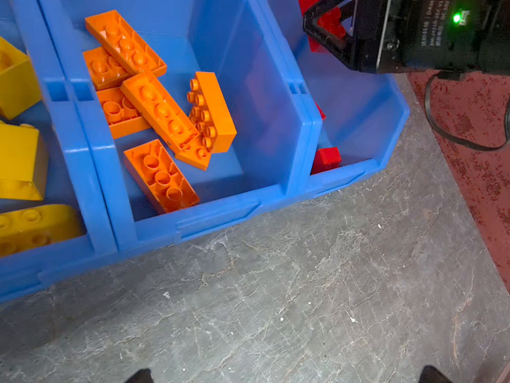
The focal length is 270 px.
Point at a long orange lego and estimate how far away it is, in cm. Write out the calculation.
Pixel: (149, 162)
Endpoints: (142, 190), (176, 166)
Apparent size = √((176 - 142)² + (190 - 166)²) = 42 px
Actual size ≈ 3.6 cm
Distance = focal length × actual size / apparent size = 270 × 3.6 / 42 = 23.1 cm
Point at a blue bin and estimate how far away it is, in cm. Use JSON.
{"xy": [215, 32], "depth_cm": 27.2}
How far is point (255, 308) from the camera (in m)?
0.266
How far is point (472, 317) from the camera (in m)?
0.435
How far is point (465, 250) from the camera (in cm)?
48.4
